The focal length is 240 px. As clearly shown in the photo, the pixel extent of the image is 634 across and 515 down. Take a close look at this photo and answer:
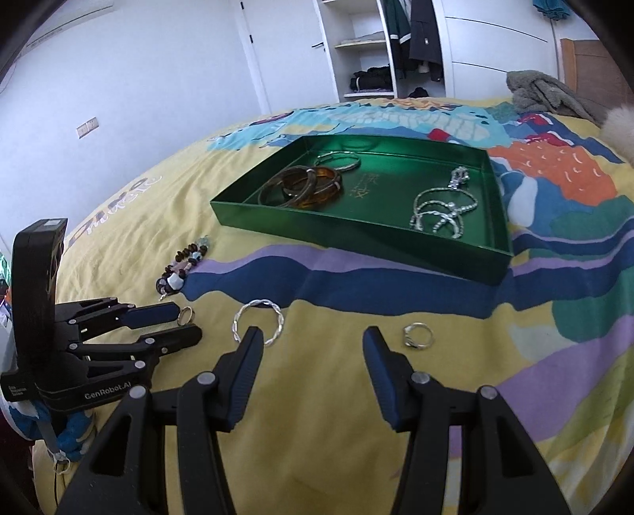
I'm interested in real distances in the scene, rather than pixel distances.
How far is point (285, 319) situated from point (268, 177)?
0.24 metres

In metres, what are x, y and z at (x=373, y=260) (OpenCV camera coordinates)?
(0.047, -0.005, 0.190)

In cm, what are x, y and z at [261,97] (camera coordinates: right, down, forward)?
(-55.7, -180.1, 208.6)

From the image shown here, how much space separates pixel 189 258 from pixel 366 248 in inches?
7.13

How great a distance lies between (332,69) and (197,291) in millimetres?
1623

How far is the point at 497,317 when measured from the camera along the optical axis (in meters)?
0.12

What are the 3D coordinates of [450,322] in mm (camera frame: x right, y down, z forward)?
(89, 36, 138)

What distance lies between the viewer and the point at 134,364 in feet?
0.36

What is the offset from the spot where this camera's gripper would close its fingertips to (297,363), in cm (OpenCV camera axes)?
(-1.1, 2.4, 1.4)

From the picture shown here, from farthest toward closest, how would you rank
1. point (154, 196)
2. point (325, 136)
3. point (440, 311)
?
point (154, 196)
point (325, 136)
point (440, 311)

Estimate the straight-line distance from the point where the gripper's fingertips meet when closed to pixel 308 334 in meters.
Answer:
0.03

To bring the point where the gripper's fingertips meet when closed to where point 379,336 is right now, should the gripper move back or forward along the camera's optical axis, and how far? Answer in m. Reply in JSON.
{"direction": "back", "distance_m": 0.025}

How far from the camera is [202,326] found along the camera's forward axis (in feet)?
0.59

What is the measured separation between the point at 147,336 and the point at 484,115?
907mm

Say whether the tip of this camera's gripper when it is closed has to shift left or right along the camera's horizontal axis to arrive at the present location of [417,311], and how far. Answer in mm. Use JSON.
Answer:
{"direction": "right", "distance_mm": 68}

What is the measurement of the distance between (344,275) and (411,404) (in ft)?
0.42

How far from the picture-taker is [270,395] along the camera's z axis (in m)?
0.13

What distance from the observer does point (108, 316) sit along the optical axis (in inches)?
5.89

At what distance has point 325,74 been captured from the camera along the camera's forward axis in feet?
5.45

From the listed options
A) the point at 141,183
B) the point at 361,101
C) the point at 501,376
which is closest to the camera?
the point at 501,376

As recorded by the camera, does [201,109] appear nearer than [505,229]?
No

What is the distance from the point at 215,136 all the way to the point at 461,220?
1.01m

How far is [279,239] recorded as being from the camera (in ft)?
0.76

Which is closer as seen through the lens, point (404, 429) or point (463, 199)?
point (404, 429)

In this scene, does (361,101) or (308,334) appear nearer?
(308,334)

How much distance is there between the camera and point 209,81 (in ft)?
5.18

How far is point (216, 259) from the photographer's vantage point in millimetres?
236
